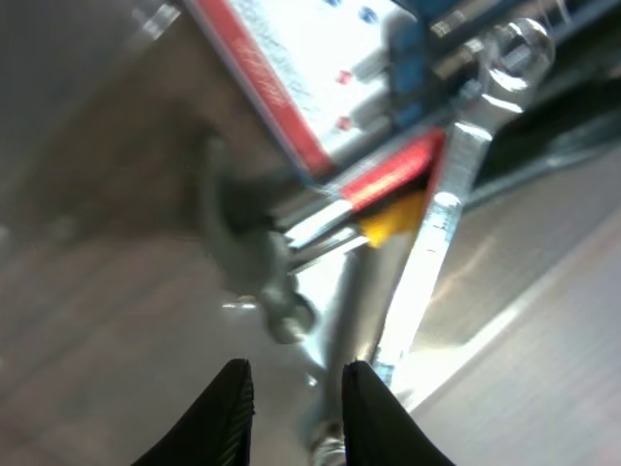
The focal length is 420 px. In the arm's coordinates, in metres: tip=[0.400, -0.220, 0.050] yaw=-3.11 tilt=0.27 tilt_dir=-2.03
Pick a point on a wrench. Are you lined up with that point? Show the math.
Wrench: at (518, 44)
Going straight down, the gripper lands at: (281, 310)
Gap right in the image ≈ 0.055 m
Gap up in the image ≈ 0.077 m
Image right, in the arm's axes = (cos(yaw), sin(yaw)) = (cos(-3.11), sin(-3.11)) = (-1.000, -0.032)
Image up, in the arm's axes = (-sin(yaw), cos(yaw)) = (0.032, -1.000)
Move = gap right × image right + gap up × image up = 0.055 × (-1.000, -0.032) + 0.077 × (0.032, -1.000) = (-0.053, -0.079) m
Target = tip + move = (0.400, -0.220) + (-0.053, -0.079) = (0.347, -0.299) m
Distance to move = √((-0.053)² + (-0.079)²) = 0.095 m
Lined up (within 0.02 m)? 0.095 ≥ 0.02, so no
